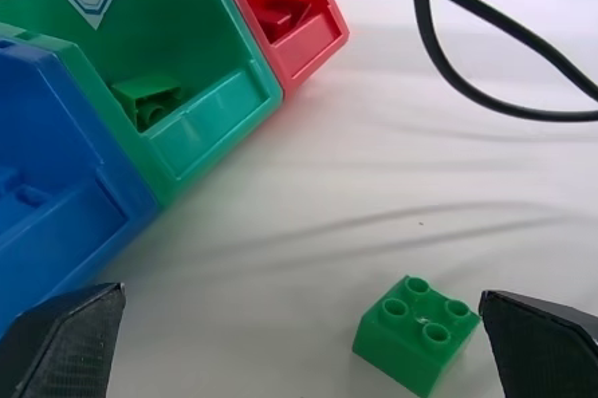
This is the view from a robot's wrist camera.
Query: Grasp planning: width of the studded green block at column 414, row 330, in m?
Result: The true width of the studded green block at column 414, row 330 is 0.032 metres.
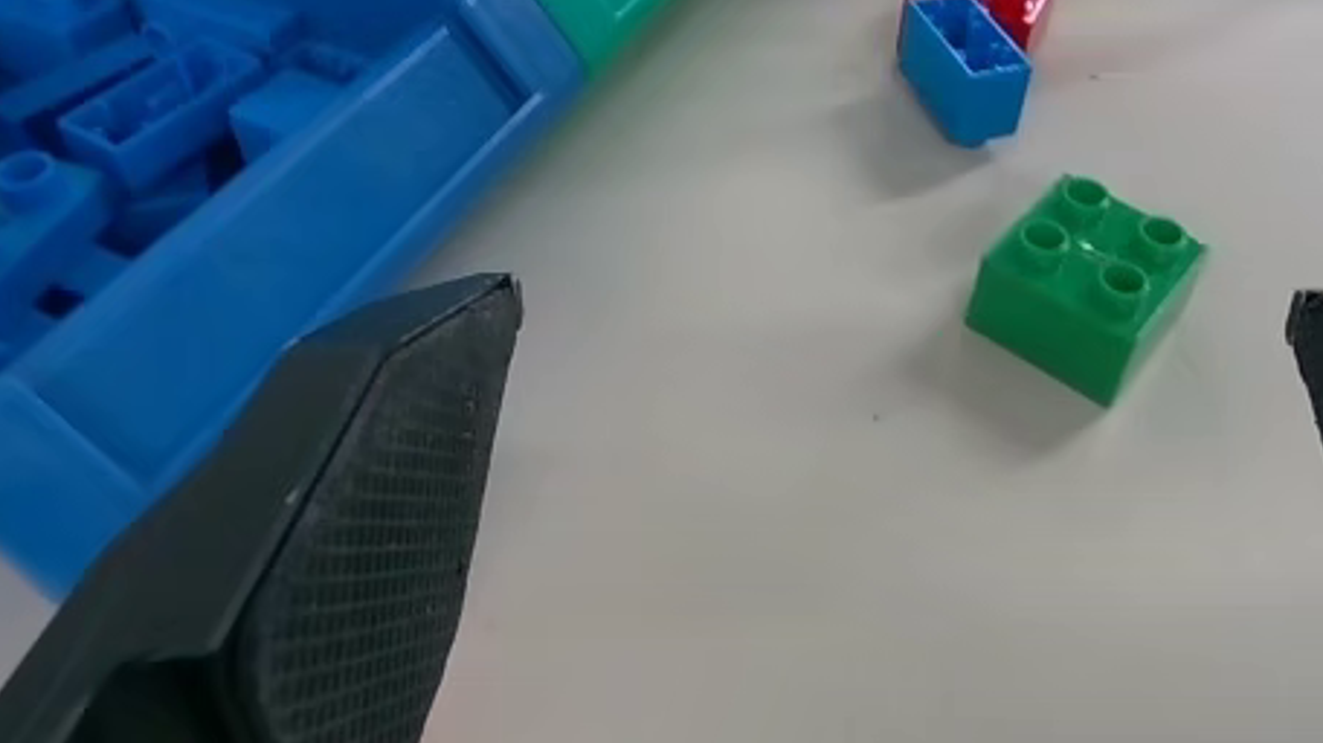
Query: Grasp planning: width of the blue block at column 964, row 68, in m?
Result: The true width of the blue block at column 964, row 68 is 0.024 metres.
